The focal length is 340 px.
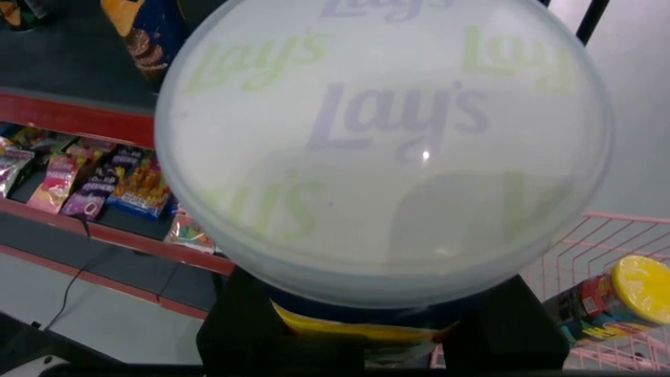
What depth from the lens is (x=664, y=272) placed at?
13.32 inches

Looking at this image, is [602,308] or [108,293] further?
[108,293]

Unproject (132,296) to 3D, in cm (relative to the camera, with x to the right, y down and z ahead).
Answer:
(-69.2, 37.5, 120.0)

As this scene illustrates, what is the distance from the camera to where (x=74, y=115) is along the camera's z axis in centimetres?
42.6

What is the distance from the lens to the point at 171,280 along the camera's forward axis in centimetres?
115.6

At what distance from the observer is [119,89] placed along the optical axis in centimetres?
43.1

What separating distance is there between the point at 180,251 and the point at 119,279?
1.962 feet

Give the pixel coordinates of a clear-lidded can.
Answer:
[382,136]

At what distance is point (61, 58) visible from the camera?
19.58 inches

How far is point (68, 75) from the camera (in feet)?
1.521

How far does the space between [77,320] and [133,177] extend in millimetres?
691

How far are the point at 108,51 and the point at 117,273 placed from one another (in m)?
0.955

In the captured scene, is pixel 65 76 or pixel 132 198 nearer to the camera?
pixel 65 76

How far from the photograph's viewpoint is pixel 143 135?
402mm

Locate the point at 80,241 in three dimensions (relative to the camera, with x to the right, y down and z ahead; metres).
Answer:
(-0.935, 0.193, 1.282)

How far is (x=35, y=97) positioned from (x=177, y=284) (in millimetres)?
840

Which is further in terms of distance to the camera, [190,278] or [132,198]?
[190,278]

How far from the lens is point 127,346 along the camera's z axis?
112.4cm
